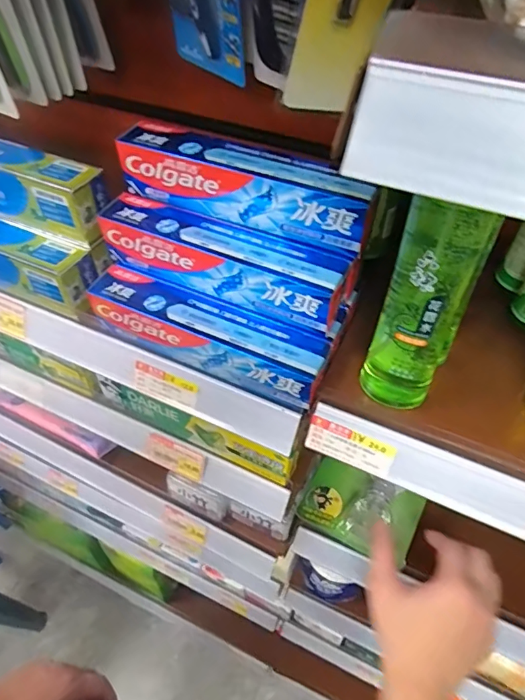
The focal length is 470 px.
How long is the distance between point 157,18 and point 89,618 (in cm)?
166.3

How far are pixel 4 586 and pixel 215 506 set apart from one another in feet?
4.35

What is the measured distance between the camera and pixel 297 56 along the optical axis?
0.30m

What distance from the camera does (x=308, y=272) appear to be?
1.135 feet

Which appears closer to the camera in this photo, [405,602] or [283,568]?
[405,602]

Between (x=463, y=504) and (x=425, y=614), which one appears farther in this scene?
(x=425, y=614)

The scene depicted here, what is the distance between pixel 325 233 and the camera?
1.133ft

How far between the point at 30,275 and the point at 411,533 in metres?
0.47

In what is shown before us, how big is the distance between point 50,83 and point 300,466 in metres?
0.46

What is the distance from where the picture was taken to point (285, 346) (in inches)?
14.03

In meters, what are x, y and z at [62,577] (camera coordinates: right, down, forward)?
(-0.684, 0.779, 1.620)

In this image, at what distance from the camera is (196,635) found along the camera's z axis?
1.51m

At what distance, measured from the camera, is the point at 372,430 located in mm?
339

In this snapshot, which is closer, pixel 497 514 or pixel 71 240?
pixel 497 514

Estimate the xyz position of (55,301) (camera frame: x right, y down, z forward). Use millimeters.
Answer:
(-191, -44, 435)

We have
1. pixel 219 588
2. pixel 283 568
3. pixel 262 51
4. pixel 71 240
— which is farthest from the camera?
pixel 219 588

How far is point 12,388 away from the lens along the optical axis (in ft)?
2.01

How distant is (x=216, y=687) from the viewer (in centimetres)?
140.9

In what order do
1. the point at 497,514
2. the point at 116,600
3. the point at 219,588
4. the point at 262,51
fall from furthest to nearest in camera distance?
the point at 116,600, the point at 219,588, the point at 262,51, the point at 497,514

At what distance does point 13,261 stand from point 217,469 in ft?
0.95

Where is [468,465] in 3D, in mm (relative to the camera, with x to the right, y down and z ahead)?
(141, 79, 324)

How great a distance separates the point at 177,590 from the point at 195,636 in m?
0.29

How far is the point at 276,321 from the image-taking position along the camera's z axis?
368 mm
